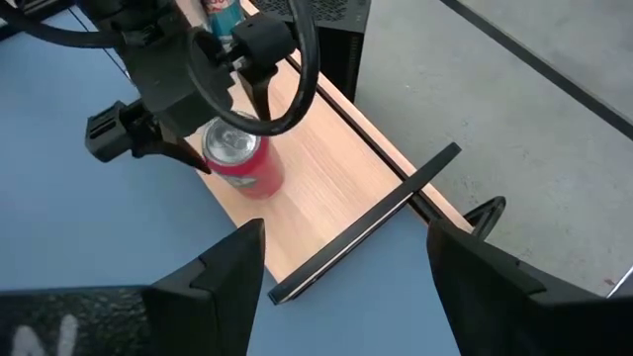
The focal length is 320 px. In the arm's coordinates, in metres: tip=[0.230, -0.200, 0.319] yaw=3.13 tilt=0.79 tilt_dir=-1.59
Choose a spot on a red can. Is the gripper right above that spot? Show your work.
Red can: pixel (240, 153)
Going straight down, the gripper lands at: (328, 301)
Error right in the image ~ -0.081 m
Error up in the image ~ 0.113 m
Image right, in the arm's axes = (cos(yaw), sin(yaw)) = (cos(3.13), sin(3.13)) = (-1.000, 0.012)
Image up, in the arm's axes = (-sin(yaw), cos(yaw)) = (-0.012, -1.000)
Move = error right * image right + error up * image up = -0.081 * (-1.000, 0.012) + 0.113 * (-0.012, -1.000) = (0.080, -0.114) m
Goal = tip + move = (0.230, -0.200) + (0.080, -0.114) = (0.310, -0.314) m
Distance to move = sqrt(0.080**2 + (-0.114)**2) = 0.139 m
Lined up (within 0.02 m)? 0.139 >= 0.02, so no
